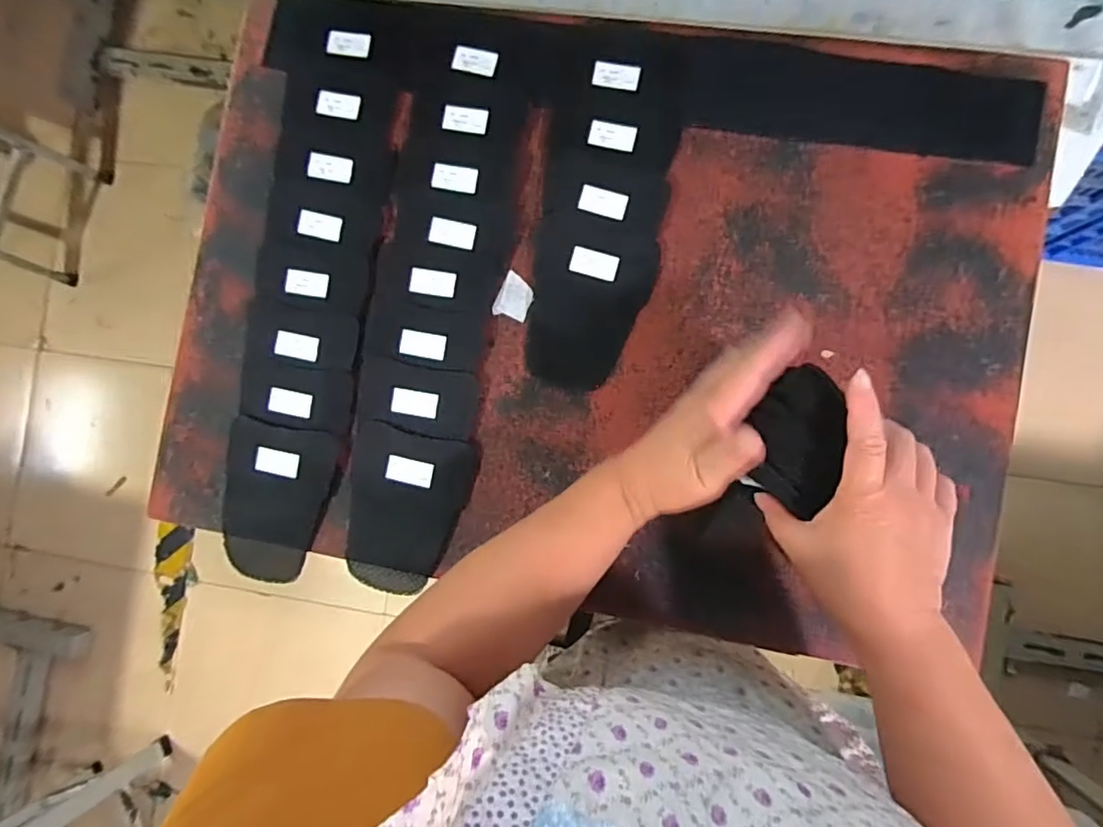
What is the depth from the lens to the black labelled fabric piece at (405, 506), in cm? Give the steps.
Edges: (400, 429), (400, 594)
True size across the view ~ 14.2 cm
Apparent size = 594 - 429 = 165 px
Focal length ~ 580 px
Depth = focal length * true size / apparent size = 580 * 14.2 / 165 = 49.9 cm
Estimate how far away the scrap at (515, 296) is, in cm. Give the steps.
Edges: (514, 271), (497, 316)
True size across the view ~ 4.2 cm
Apparent size = sqrt((514 - 497)**2 + (316 - 271)**2) = 48 px
Depth = focal length * true size / apparent size = 580 * 4.2 / 48 = 50.8 cm
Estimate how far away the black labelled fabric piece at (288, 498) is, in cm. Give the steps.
Edges: (287, 428), (255, 580)
True size across the view ~ 13.5 cm
Apparent size = sqrt((287 - 255)**2 + (580 - 428)**2) = 155 px
Depth = focal length * true size / apparent size = 580 * 13.5 / 155 = 50.5 cm
